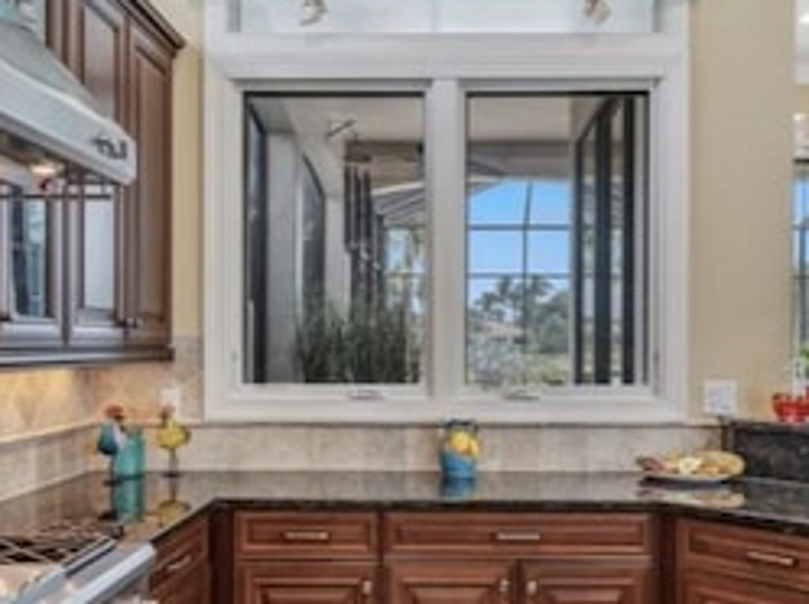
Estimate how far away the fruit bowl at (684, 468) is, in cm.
325.8
